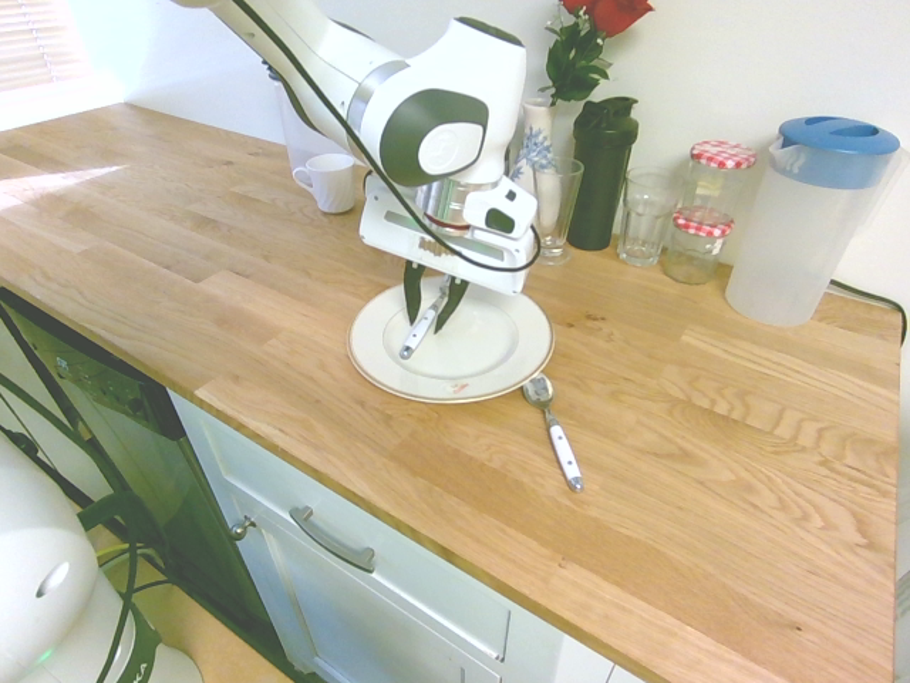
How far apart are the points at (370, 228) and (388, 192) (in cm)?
5.2
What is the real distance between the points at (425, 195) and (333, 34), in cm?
16.2
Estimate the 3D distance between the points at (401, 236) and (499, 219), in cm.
12.4
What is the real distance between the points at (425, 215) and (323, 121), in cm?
14.6
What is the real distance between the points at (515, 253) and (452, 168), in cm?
13.5
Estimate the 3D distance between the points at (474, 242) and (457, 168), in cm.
12.7
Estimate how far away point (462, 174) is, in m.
0.536
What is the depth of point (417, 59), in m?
0.458
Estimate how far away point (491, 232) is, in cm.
57.7
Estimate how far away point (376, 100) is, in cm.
44.0
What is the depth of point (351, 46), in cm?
47.5
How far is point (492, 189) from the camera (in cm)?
56.1
